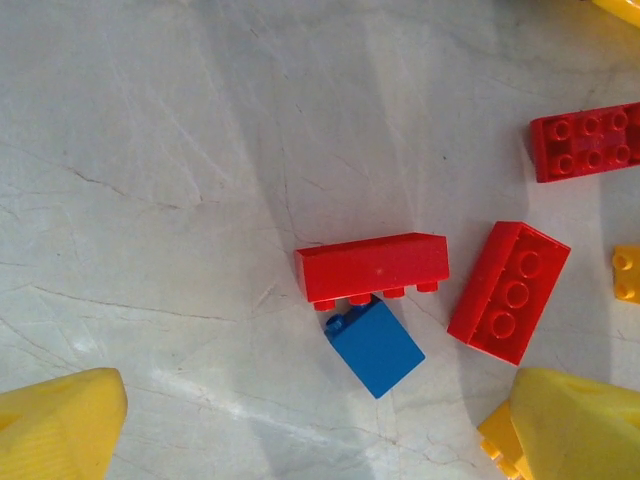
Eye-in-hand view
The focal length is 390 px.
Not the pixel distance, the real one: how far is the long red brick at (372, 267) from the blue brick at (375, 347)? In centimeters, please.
Approximately 4.4 centimetres.
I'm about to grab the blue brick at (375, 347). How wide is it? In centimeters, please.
Approximately 4.2 centimetres.
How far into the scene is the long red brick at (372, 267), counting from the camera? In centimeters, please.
Approximately 16.5 centimetres.
